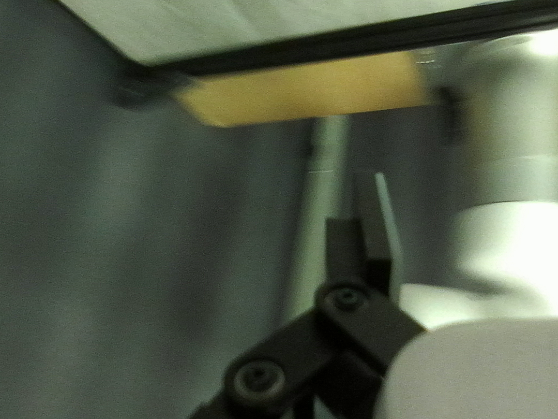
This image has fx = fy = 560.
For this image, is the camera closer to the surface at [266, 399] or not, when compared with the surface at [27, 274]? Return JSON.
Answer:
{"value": true}
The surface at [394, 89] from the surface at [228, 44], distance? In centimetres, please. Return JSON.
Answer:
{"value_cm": 19.2}
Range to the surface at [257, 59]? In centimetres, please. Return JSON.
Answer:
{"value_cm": 56.9}
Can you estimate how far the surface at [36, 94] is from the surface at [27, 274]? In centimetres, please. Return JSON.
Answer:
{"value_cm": 16.8}
